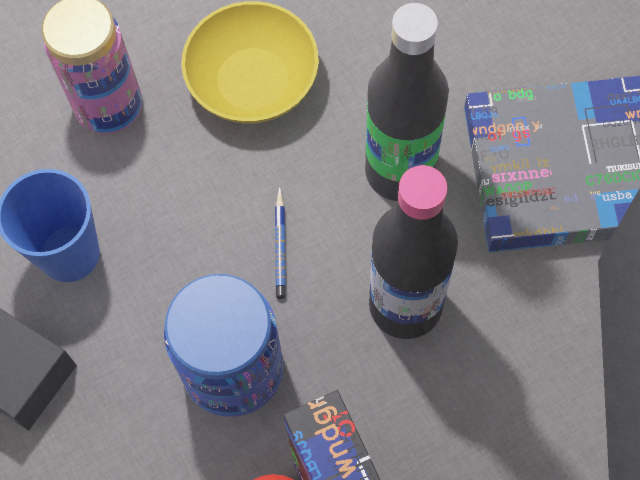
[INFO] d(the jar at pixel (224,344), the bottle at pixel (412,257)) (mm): 145
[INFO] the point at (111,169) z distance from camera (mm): 1001
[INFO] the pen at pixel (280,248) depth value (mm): 963
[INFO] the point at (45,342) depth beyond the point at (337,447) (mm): 162
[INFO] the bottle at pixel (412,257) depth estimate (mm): 793
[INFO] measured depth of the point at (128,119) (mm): 1001
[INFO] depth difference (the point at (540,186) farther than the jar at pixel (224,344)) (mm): 139
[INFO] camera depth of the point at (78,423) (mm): 921
